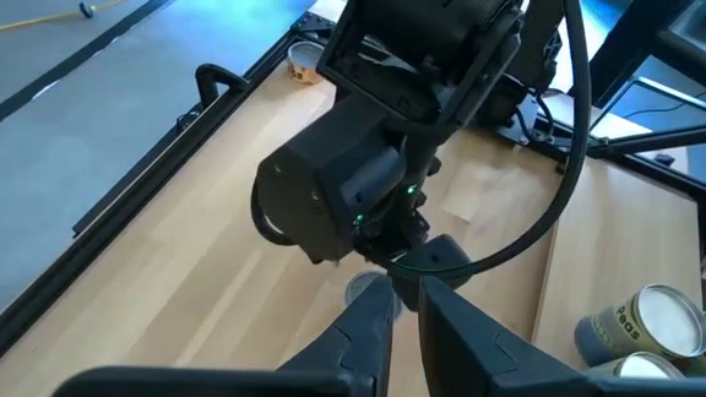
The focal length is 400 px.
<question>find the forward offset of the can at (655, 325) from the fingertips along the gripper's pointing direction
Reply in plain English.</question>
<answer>Approximately 0.209 metres.</answer>
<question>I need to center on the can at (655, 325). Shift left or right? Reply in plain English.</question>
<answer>Should be right.</answer>
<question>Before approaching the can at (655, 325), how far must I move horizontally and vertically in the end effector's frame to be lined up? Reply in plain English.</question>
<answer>Move the gripper 0.252 metres to the right and 0.153 metres down.</answer>
